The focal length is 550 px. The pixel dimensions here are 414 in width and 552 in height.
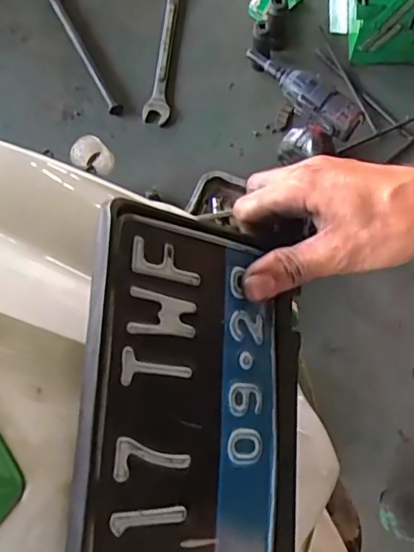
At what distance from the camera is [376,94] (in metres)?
1.187

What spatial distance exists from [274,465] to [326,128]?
2.464 feet

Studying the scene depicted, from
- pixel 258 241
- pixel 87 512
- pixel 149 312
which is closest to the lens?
pixel 87 512

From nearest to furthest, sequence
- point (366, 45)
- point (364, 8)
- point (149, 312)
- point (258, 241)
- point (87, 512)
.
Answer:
point (87, 512) → point (149, 312) → point (258, 241) → point (364, 8) → point (366, 45)

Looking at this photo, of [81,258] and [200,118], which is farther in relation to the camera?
[200,118]

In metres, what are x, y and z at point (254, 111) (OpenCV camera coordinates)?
(0.101, -0.352, 1.176)

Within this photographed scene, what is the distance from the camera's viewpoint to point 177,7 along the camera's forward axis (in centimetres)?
124.5

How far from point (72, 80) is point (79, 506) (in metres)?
1.163

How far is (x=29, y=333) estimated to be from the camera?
10.39 inches

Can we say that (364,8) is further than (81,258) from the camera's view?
Yes

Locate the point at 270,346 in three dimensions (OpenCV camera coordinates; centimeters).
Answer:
(3.8, 4.2, 32.8)

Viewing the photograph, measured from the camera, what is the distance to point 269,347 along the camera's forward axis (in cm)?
32.7

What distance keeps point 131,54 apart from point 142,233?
41.76 inches

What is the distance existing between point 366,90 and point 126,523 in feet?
3.800

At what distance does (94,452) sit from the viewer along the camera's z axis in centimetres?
25.1

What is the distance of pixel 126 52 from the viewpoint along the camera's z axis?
1.231 meters

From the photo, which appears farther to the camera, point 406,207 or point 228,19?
point 228,19

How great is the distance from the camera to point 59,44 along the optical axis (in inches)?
49.40

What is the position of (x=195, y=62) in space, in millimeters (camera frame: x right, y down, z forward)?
(-26, -477, 1235)

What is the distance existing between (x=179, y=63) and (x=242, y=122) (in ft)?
0.680

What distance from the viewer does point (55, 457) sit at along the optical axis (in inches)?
10.03

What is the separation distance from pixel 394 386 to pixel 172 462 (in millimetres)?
869

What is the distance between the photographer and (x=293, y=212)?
0.329 meters
